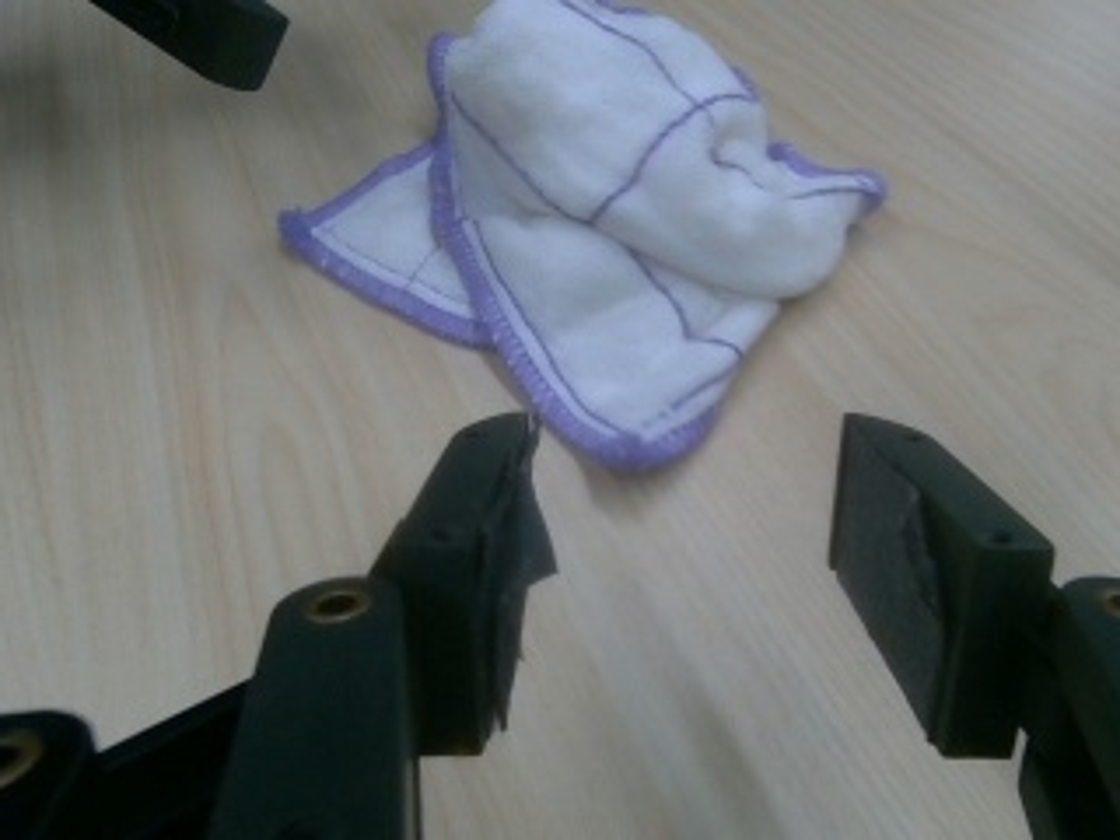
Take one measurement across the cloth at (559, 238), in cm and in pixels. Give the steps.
True size: about 9.8 cm
Opposite edges: (474, 349), (707, 47)
Size in the image = sqrt((707 - 474)^2 + (349 - 47)^2) = 381 px
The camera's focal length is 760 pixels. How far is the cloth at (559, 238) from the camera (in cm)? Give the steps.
Depth = focal length * true size / size in the image = 760 * 9.8 / 381 = 19.5 cm
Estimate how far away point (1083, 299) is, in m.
0.208
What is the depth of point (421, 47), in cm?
26.9
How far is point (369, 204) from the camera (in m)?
0.219
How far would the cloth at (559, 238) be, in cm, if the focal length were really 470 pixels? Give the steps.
Depth = focal length * true size / size in the image = 470 * 9.8 / 381 = 12.1 cm
